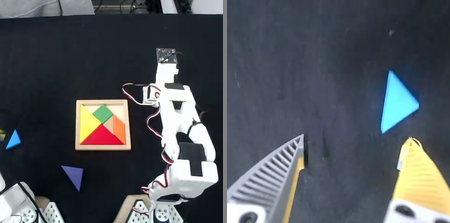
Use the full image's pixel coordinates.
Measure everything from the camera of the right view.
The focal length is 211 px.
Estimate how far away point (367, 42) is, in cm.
15.6
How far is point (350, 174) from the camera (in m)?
0.19
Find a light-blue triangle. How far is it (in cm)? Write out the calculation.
Position in the image: (397, 103)
Endpoints: (384, 101), (418, 106)
Apparent span = sqrt((418 - 384)^2 + (106 - 101)^2) = 34 px
Real span: about 2.5 cm
Distance from the camera = focal length * real span / apparent span = 211 * 2.5 / 34 = 15.5 cm
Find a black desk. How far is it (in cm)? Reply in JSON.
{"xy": [267, 69], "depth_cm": 17.4}
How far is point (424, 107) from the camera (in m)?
0.16
